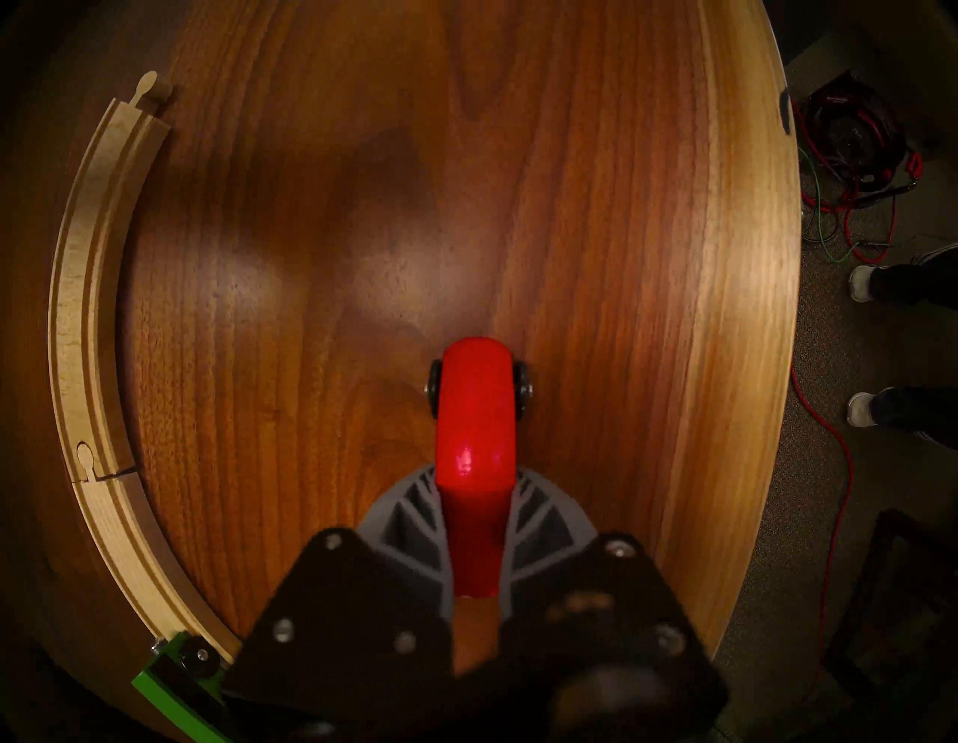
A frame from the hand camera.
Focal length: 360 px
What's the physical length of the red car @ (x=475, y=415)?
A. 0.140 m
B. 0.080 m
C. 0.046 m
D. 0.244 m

B.

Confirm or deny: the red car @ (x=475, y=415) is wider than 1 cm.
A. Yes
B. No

A.

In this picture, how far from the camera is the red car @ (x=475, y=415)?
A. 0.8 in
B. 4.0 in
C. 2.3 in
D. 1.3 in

B.

